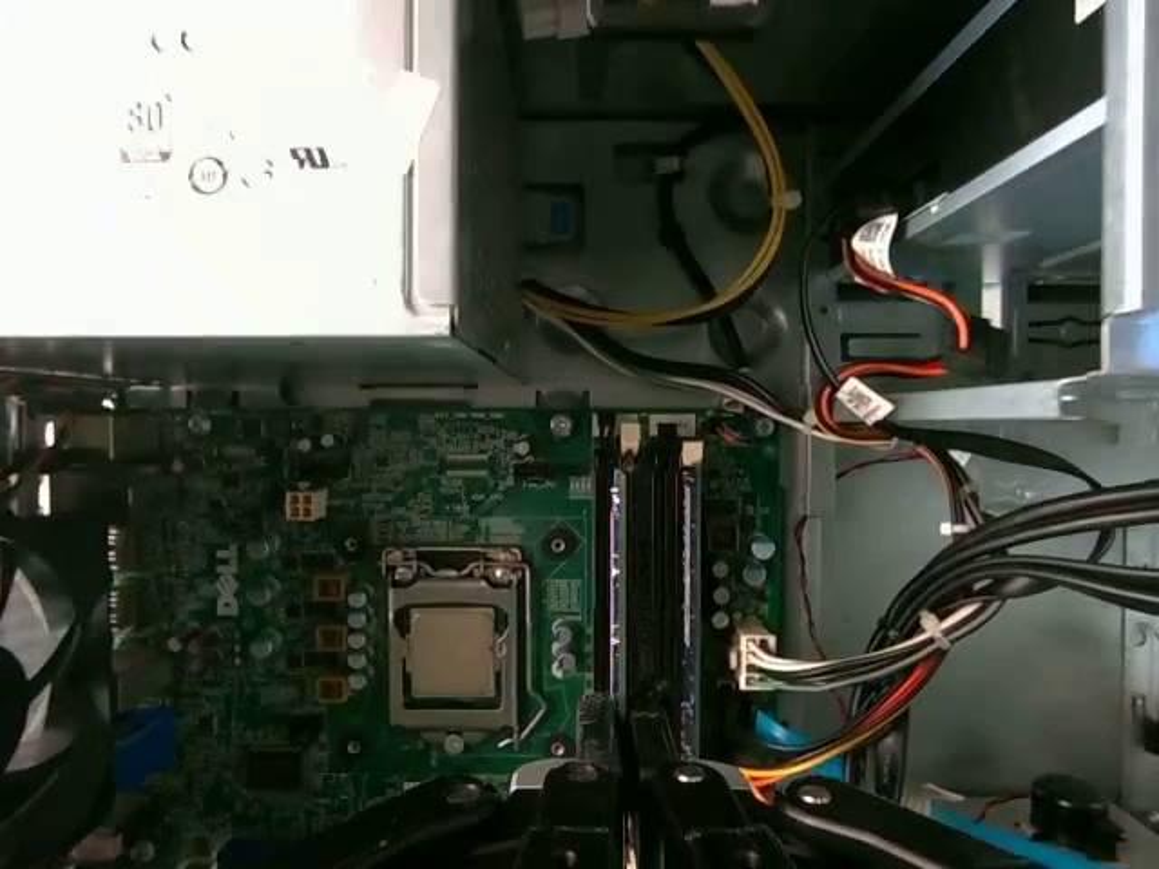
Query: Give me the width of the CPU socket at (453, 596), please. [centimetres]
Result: 4.7 cm
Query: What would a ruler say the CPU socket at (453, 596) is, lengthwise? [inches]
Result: 2.6 in
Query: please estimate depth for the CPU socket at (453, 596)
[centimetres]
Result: 25.5 cm
